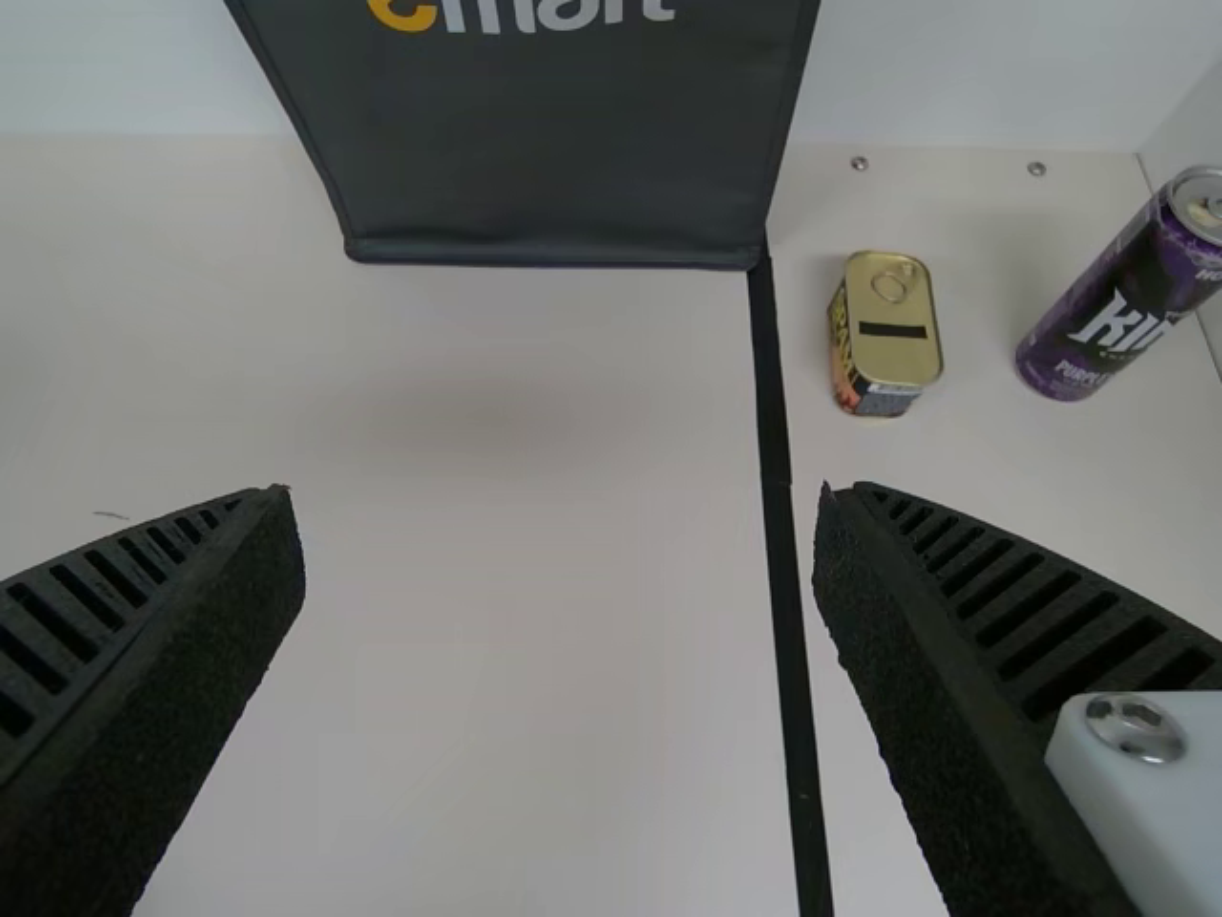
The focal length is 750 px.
Quick check: is the Spam can @ (881, 314) narrow enough for fingers that open to 2 in? (Y/N) N
Looking through the camera, how would the tall purple can @ (1159, 268) have to move, left/right, up/down and forward/back, to end up at the Spam can @ (881, 314)? Round it. 5 in to the left, 0 in down and 3 in forward
